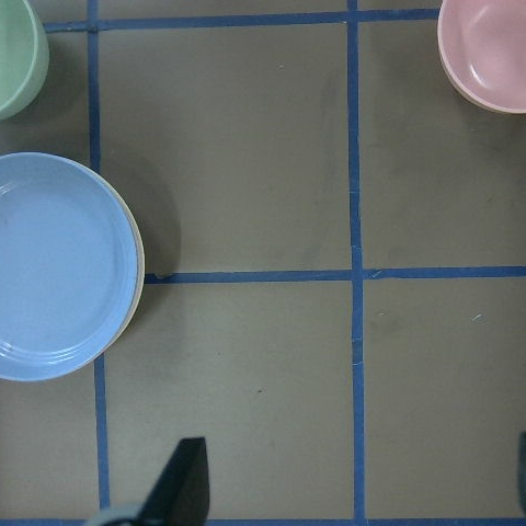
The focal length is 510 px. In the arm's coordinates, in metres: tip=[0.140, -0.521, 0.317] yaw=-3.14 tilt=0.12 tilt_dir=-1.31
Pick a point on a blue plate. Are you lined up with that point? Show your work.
Blue plate: at (58, 263)
Going straight down, the gripper lands at: (347, 332)
Offset right in the picture ≈ -0.270 m
Offset up in the picture ≈ 0.069 m
Picture right, in the arm's axes = (cos(yaw), sin(yaw)) = (cos(-3.14), sin(-3.14)) = (-1.000, -0.002)
Picture up, in the arm's axes = (-sin(yaw), cos(yaw)) = (0.002, -1.000)
Move = offset right * picture right + offset up * picture up = -0.270 * (-1.000, -0.002) + 0.069 * (0.002, -1.000) = (0.270, -0.068) m
Target = tip + move = (0.140, -0.521) + (0.270, -0.068) = (0.410, -0.589) m
Length of the move = sqrt(0.270^2 + (-0.068)^2) = 0.278 m
Lined up (within 0.02 m)? 0.278 >= 0.02, so no
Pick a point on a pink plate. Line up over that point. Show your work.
Pink plate: at (515, 55)
Going straight down, the gripper lands at: (347, 332)
Offset right in the picture ≈ 0.158 m
Offset up in the picture ≈ 0.255 m
Picture right, in the arm's axes = (cos(yaw), sin(yaw)) = (cos(-3.14), sin(-3.14)) = (-1.000, -0.002)
Picture up, in the arm's axes = (-sin(yaw), cos(yaw)) = (0.002, -1.000)
Move = offset right * picture right + offset up * picture up = 0.158 * (-1.000, -0.002) + 0.255 * (0.002, -1.000) = (-0.157, -0.255) m
Target = tip + move = (0.140, -0.521) + (-0.157, -0.255) = (-0.017, -0.776) m
Length of the move = sqrt((-0.157)^2 + (-0.255)^2) = 0.299 m
Lined up before the move (within 0.02 m)? 0.299 >= 0.02, so no
